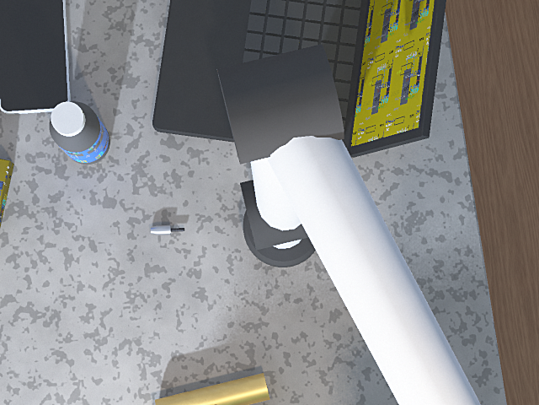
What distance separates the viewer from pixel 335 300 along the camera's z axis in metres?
1.437

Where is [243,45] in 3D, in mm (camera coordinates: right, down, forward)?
(-26, -159, 1454)

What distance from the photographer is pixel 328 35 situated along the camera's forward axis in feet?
4.768

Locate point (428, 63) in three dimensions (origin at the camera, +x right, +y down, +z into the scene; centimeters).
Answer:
(14.2, -12.4, 127.8)

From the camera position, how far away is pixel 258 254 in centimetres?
140.9

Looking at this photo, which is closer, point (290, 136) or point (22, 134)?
point (290, 136)

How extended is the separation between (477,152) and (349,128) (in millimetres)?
819

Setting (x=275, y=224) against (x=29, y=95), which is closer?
(x=275, y=224)

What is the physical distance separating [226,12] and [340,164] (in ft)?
2.025

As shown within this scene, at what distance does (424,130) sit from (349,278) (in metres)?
0.410

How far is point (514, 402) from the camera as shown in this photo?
2.183 meters

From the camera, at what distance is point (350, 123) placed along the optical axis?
4.739 feet

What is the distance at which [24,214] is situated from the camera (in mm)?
1447

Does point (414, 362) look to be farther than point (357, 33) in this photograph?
No

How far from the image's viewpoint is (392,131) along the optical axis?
1333 mm

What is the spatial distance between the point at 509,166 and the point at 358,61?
826 millimetres

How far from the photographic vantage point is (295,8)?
4.779ft

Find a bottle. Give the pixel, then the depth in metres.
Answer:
(79,132), 1.329 metres
